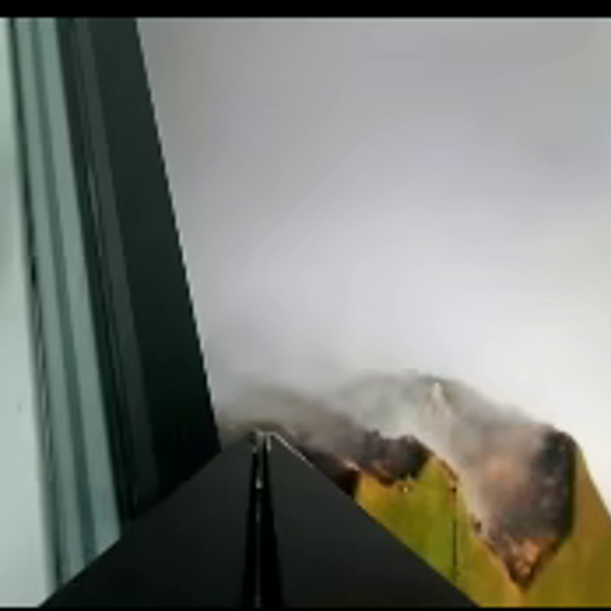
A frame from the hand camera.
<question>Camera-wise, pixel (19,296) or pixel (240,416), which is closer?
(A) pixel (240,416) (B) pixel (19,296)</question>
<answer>(A) pixel (240,416)</answer>
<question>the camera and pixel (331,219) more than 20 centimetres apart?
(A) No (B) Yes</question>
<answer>(B) Yes</answer>
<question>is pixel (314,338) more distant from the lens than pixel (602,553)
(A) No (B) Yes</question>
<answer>(B) Yes</answer>
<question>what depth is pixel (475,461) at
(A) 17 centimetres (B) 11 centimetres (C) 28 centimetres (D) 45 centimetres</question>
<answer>(D) 45 centimetres</answer>
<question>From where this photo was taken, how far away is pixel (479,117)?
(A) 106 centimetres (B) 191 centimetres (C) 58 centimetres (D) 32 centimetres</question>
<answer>(C) 58 centimetres</answer>
